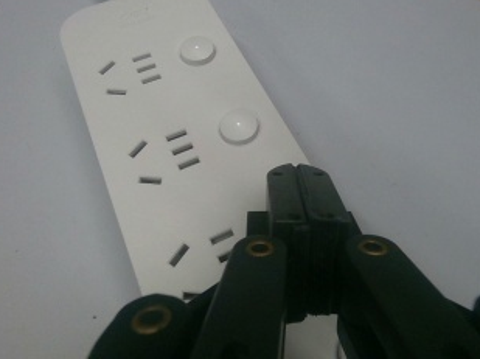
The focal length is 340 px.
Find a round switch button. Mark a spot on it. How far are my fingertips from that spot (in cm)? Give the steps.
Where the fingertips would meet: pixel (283, 198), depth ≈ 11.2 cm
Round switch button: pixel (196, 48), depth ≈ 13.5 cm
Forward = object depth - fingertip depth = 13.5 - 11.2 = 2.3 cm
Right of the fingertips ≈ -3.3 cm
Down from the fingertips ≈ -5.8 cm
Total distance = √(forward² + right² + down²) = √(2.3² + (-3.3)² + (-5.8)²) = 7.1 cm
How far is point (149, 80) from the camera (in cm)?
13.0
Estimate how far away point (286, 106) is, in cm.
16.6
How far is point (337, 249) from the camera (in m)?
0.076
